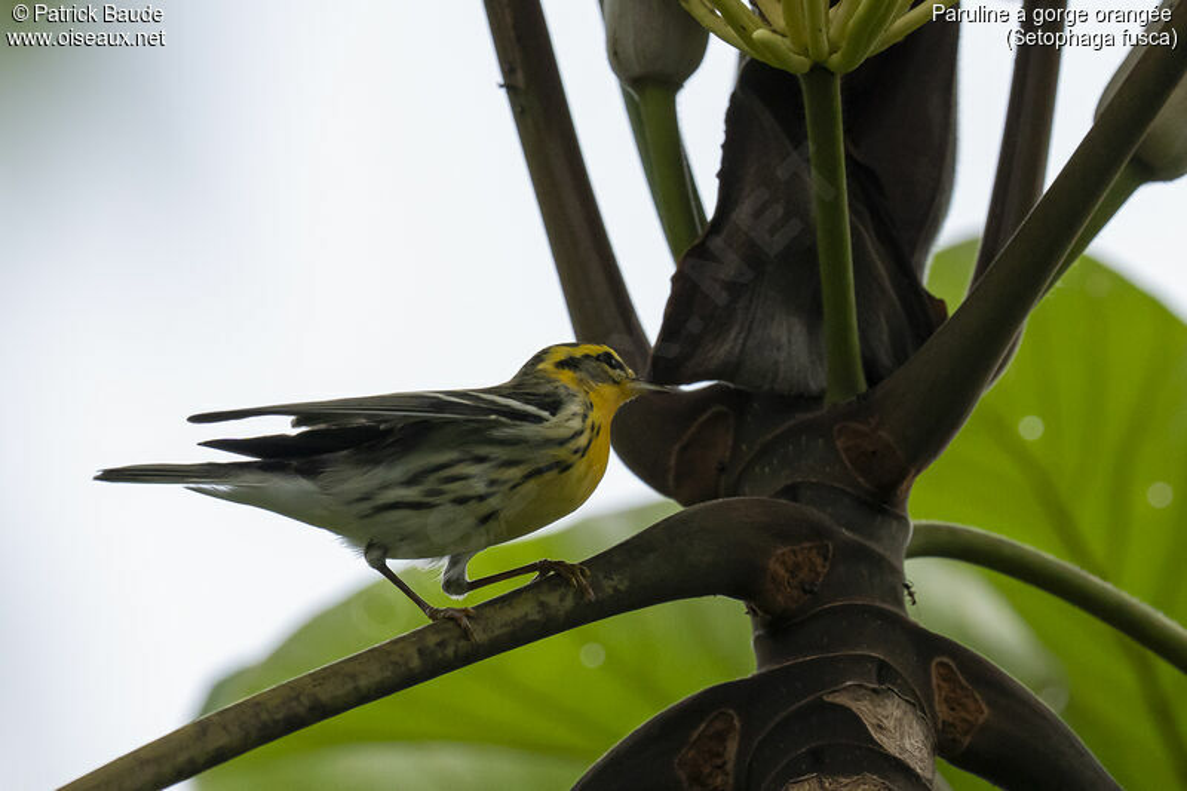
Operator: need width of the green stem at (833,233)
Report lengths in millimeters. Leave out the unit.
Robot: 6
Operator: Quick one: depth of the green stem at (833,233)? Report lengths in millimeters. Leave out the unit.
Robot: 461
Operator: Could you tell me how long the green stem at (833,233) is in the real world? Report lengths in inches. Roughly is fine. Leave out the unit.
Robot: 3
